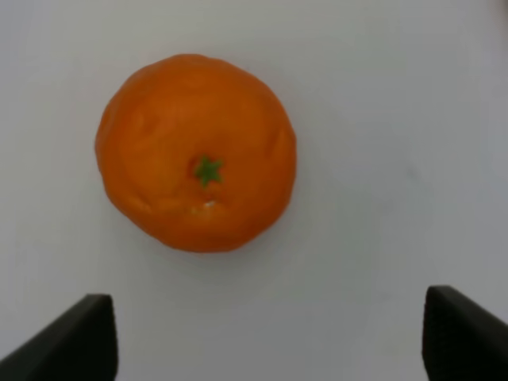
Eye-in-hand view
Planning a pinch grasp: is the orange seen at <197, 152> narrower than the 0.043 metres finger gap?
no

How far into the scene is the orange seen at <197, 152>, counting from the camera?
around 0.151 metres

